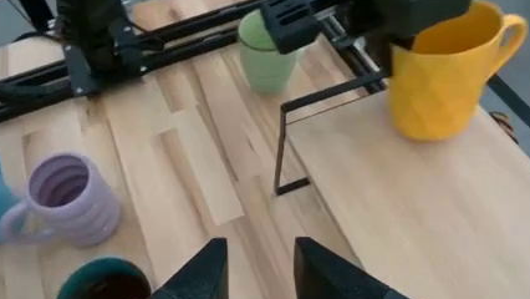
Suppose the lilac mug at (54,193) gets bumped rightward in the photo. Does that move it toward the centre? yes
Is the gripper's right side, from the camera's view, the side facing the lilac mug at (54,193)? no
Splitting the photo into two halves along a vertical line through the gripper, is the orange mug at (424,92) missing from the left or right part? left
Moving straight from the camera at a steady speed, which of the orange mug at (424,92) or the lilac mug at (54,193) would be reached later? the lilac mug
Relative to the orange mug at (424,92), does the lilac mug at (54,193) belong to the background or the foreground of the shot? the background
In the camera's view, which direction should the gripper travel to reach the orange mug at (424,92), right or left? right
